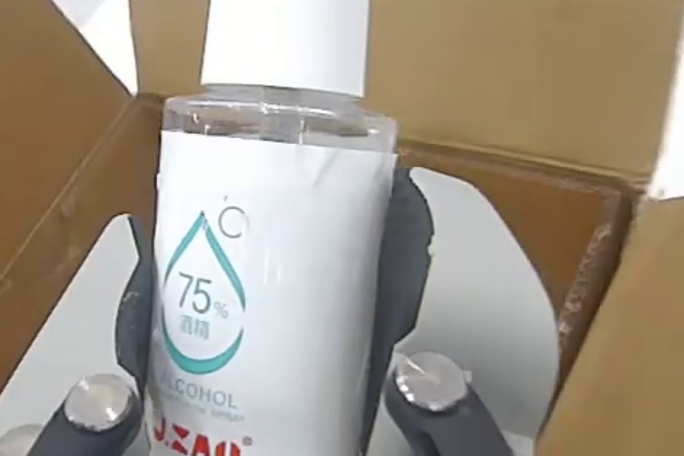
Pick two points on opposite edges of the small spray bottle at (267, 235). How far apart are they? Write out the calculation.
True size ≈ 3.6 cm
Opposite edges: (156, 224), (378, 247)
Apparent size = √((378 - 156)² + (247 - 224)²) = 223 px
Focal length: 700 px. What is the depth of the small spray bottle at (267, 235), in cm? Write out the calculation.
Distance from the camera = focal length × true size / apparent size = 700 × 3.6 / 223 = 11.3 cm
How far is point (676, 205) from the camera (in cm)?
23.6
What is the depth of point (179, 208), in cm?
11.0
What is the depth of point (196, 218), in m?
0.108
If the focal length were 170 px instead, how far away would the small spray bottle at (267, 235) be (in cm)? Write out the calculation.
Distance from the camera = focal length × true size / apparent size = 170 × 3.6 / 223 = 2.7 cm
